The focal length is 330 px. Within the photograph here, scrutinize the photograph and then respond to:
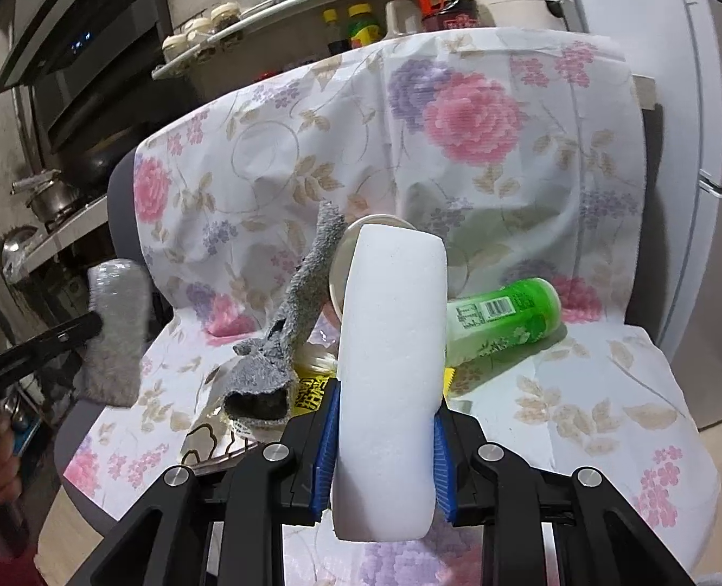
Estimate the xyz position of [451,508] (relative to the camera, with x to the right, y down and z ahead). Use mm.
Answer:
(20, 49, 62)

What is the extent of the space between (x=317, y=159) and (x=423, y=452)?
0.35 meters

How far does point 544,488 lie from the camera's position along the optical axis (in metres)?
0.06

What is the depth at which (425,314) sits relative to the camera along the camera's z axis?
0.11 meters

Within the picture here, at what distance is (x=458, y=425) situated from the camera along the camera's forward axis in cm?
9.0

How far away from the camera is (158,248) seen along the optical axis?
1.595 ft

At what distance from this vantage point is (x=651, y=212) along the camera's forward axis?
0.39m

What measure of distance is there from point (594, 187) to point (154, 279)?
68.0 centimetres

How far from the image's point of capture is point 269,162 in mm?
381

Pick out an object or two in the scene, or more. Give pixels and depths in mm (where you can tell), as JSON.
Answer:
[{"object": "upright white foam block", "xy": [391, 371], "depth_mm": 104}, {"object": "green bottle", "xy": [503, 322], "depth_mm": 291}, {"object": "grey sock", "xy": [291, 338], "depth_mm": 294}, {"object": "yellow wrapper", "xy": [313, 398]}, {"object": "flowered chair cover", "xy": [568, 414], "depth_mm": 240}]

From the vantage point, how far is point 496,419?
26.5cm

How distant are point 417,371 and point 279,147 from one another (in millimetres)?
359

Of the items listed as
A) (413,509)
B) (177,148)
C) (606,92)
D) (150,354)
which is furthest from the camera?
(150,354)

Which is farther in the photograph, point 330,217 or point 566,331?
point 566,331

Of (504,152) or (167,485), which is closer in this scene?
(167,485)

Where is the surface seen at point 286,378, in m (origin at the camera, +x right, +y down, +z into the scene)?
(-0.059, 0.066, 0.252)

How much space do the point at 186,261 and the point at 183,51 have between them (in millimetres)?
688

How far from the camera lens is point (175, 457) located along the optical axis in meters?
0.29
